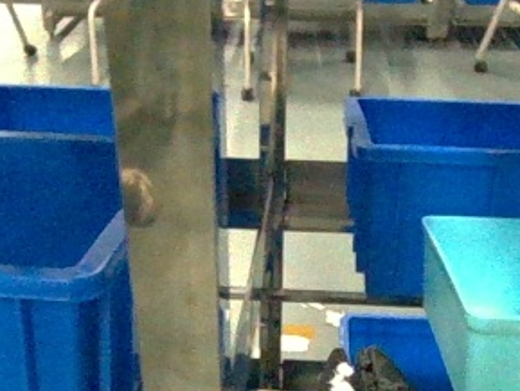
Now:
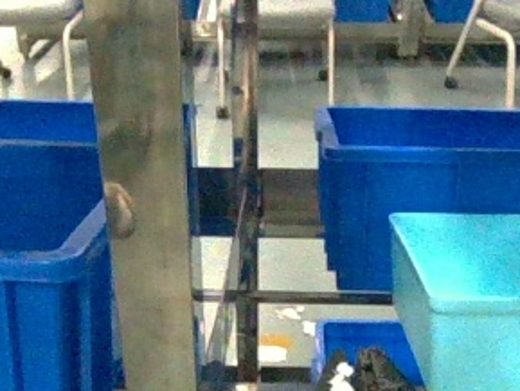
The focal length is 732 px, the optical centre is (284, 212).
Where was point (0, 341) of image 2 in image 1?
[15, 360]
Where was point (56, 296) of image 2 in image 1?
[75, 316]
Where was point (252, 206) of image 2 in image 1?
[278, 198]
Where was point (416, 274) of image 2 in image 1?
[450, 283]
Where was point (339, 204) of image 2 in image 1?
[368, 202]
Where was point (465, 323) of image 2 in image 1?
[502, 342]
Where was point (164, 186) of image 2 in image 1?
[191, 217]
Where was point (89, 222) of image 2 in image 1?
[108, 234]
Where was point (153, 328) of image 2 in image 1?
[176, 365]
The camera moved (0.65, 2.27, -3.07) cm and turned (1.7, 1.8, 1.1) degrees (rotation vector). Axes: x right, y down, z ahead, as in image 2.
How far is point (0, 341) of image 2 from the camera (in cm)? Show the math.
Same point in image 1: (15, 360)
Lens distortion: small
Without the rotation = (15, 360) rotated by (-1.7, -1.8, -1.1) degrees = (-10, 390)
Parallax in y = 390 − 341 = 49 px
Pixels from centre = 390 − 212 = 178 px
Depth = (focal length × move down − pixels from centre × move ahead) / parallax = (732 × 2.27 − 178 × (-3.07)) / 49 = (1661.64 − (-546.46)) / 49 = 2208.1 / 49 = 45.1 cm
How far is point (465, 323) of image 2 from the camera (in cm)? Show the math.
Same point in image 1: (502, 342)
Lens distortion: small
Without the rotation = (502, 342) rotated by (-1.7, -1.8, -1.1) degrees = (481, 359)
Parallax in y = 359 − 323 = 36 px
Pixels from centre = 359 − 212 = 147 px
Depth = (focal length × move down − pixels from centre × move ahead) / parallax = (732 × 2.27 − 147 × (-3.07)) / 36 = (1661.64 − (-451.29)) / 36 = 2112.93 / 36 = 58.7 cm
